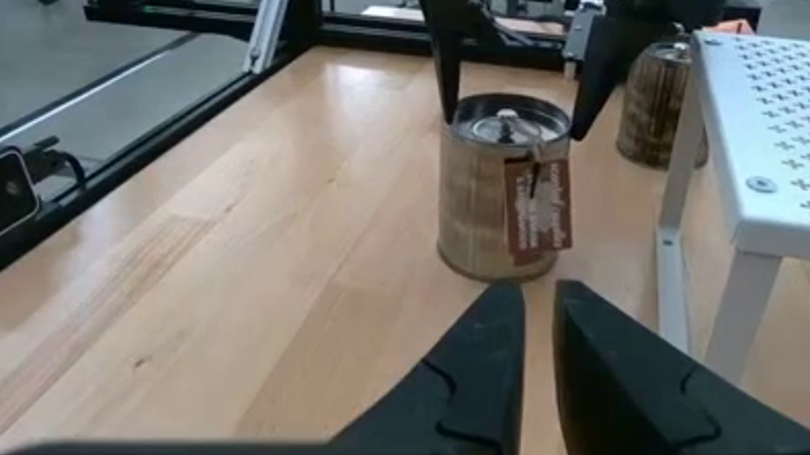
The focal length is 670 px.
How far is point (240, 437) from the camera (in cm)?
28.9
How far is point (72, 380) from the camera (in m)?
0.31
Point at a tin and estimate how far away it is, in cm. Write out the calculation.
Position in the image: (497, 195)
Edge pixels: (439, 187), (569, 187)
Size in the image = 569 - 439 = 130 px
Actual size ≈ 7.4 cm
Distance = focal length × actual size / size in the image = 670 × 7.4 / 130 = 38.1 cm
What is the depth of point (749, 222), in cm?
20.9
